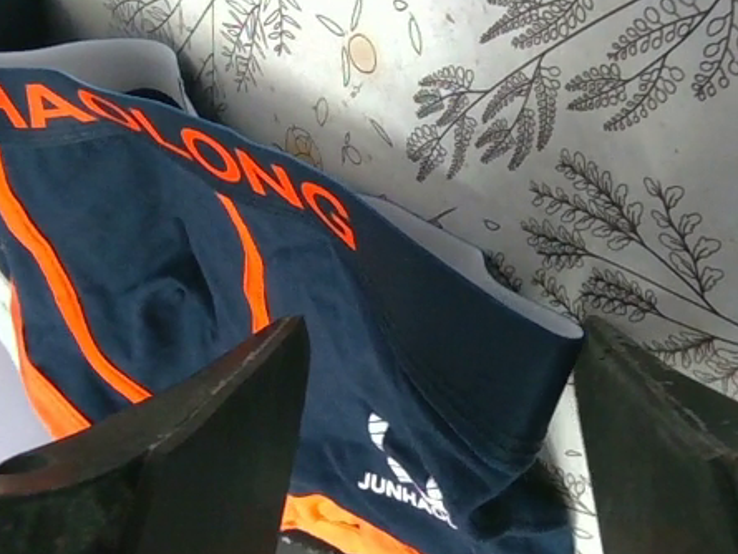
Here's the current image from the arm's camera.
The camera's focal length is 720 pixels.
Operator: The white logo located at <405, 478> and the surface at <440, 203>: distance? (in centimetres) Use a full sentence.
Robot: Measured in 3D, the distance from the white logo located at <405, 478> to the surface at <440, 203> is 9.1 centimetres.
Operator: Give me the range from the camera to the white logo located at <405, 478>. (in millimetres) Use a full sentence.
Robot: Relative to the camera, the white logo located at <405, 478> sits at a depth of 214 millimetres.
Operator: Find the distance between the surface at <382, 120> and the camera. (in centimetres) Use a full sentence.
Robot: The range from the camera to the surface at <382, 120> is 16.7 centimetres.
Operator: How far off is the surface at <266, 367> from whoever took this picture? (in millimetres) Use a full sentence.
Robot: The range from the camera to the surface at <266, 367> is 117 millimetres.
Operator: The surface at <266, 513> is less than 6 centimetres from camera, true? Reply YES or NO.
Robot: NO
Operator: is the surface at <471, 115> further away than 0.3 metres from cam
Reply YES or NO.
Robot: NO
